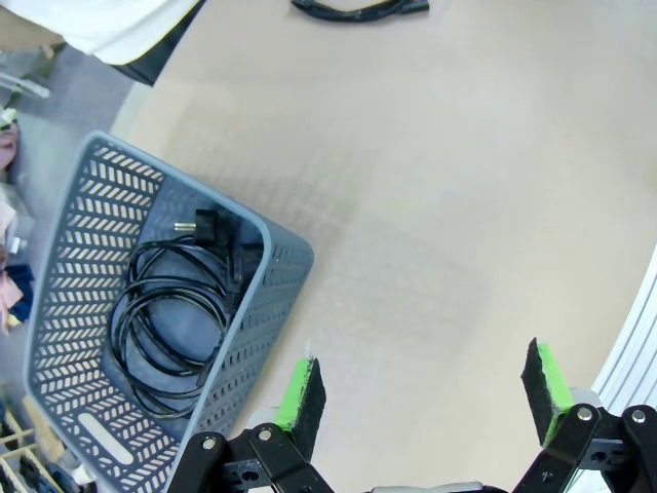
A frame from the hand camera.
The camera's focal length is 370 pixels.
What's the range from the camera to the point at (11, 280), in centimeters? approximately 167.5 centimeters
What's the spatial distance between the point at (178, 57) and the point at (164, 97), in centimeters? approximately 5.8 centimeters
please estimate depth for the point at (391, 318)
(in centimeters) approximately 33.2 centimeters
how far between the point at (391, 318) and the point at (11, 280)
(in centimeters) approximately 241.0 centimeters
depth from camera for the point at (178, 57)
(in centimeters) approximately 40.6 centimeters
If you stretched a string from the point at (382, 118) straight to the point at (232, 85), how long would it be, in centimeters? approximately 17.6 centimeters
Estimate how far from the lens the point at (232, 85) is. (in centimeters) approximately 38.2 centimeters
How far into the scene is the point at (382, 118), counting from the camera, in centimeters? approximately 33.9 centimeters
